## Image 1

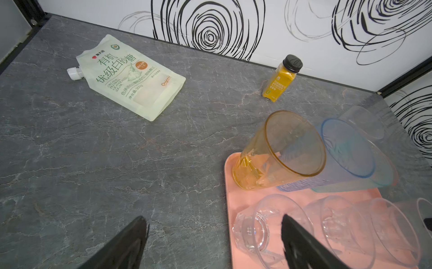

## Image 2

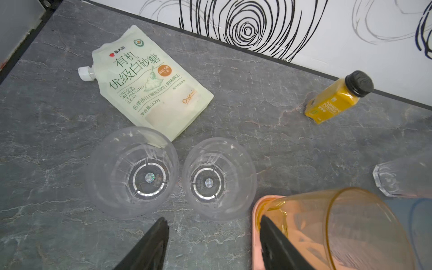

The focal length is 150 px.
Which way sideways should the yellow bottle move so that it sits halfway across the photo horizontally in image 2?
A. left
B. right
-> A. left
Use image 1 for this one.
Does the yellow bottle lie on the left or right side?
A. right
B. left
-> A. right
